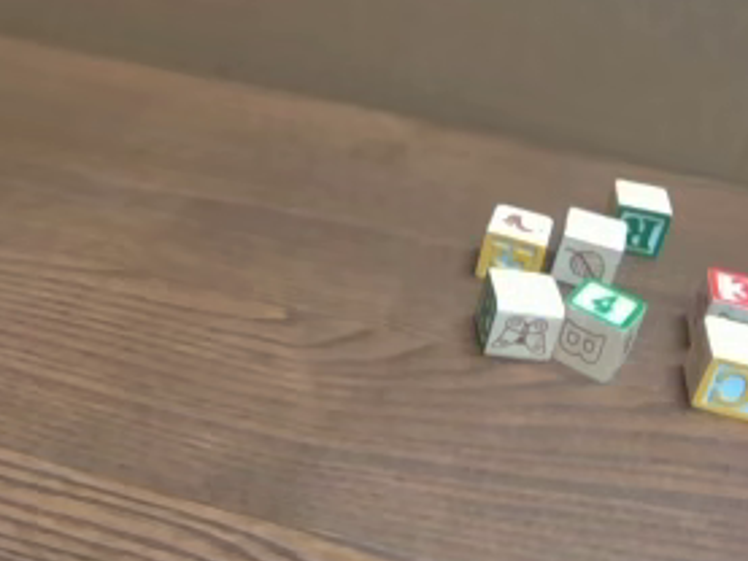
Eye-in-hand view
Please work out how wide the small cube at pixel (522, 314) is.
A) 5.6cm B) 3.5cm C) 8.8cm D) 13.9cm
B)
